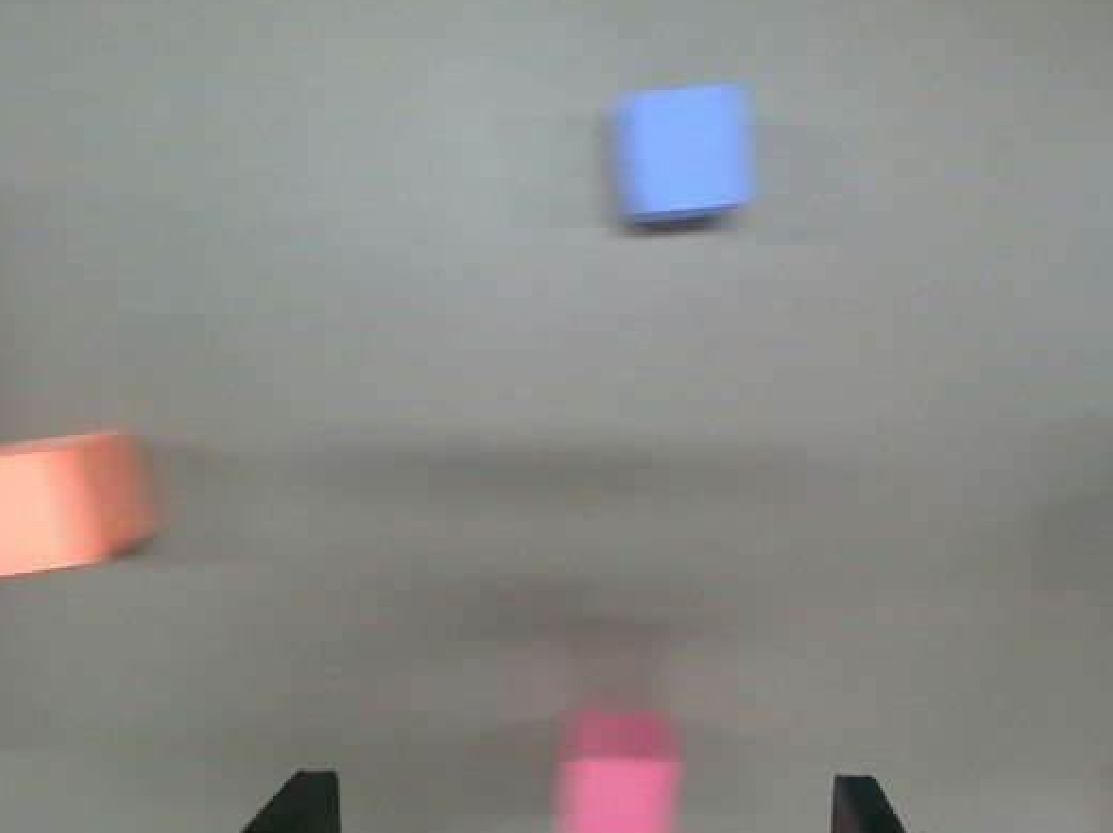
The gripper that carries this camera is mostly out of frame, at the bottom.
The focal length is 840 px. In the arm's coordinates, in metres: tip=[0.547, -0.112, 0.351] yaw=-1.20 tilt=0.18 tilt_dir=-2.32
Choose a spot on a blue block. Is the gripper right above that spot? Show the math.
Blue block: pixel (681, 136)
Where the gripper would land: (576, 435)
Error right in the picture ~ 0.060 m
Error up in the picture ~ 0.162 m
Picture right, in the arm's axes = (cos(yaw), sin(yaw)) = (cos(-1.20), sin(-1.20)) = (0.362, -0.932)
Picture up, in the arm's axes = (-sin(yaw), cos(yaw)) = (0.932, 0.362)
Move = error right * picture right + error up * picture up = 0.060 * (0.362, -0.932) + 0.162 * (0.932, 0.362) = (0.173, 0.003) m
Goal = tip + move = (0.547, -0.112) + (0.173, 0.003) = (0.720, -0.109) m
Distance to move = sqrt(0.173**2 + 0.003**2) = 0.173 m
Lined up (within 0.02 m)? 0.173 >= 0.02, so no
